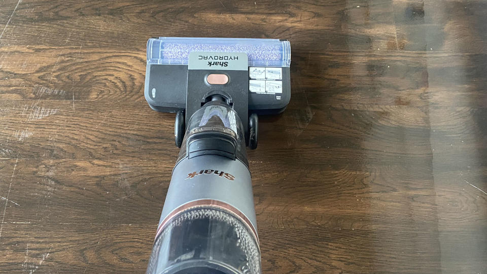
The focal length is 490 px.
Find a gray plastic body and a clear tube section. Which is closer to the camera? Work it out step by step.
Gray plastic body: at (176, 86), depth ≈ 88.7 cm
Clear tube section: at (217, 124), depth ≈ 74.7 cm
Compare the depths: 74.7 < 88.7
Closer to the camera: clear tube section
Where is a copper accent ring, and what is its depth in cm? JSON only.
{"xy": [212, 205], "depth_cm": 59.5}
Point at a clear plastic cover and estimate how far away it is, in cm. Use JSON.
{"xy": [219, 45], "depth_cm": 92.2}
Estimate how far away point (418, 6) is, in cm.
102.1
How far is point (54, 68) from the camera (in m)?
0.95
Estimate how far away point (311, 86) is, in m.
0.95
